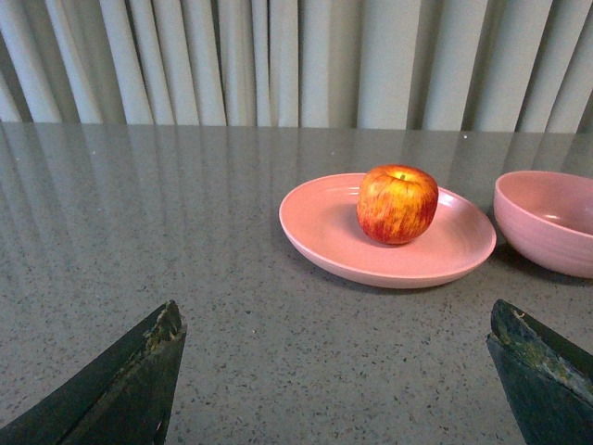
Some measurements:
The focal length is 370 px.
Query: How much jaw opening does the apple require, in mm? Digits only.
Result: 64
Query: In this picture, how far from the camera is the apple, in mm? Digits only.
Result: 299
